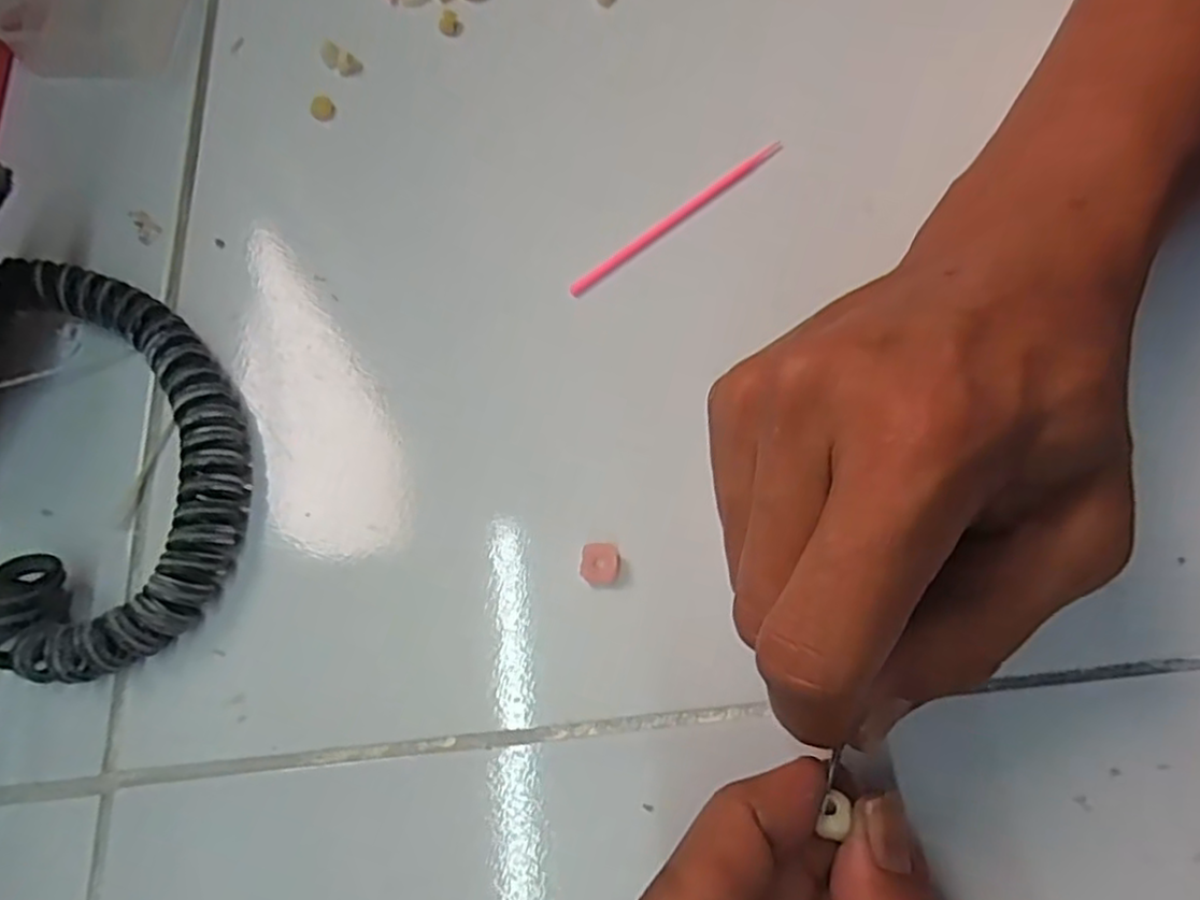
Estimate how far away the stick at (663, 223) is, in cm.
25.5
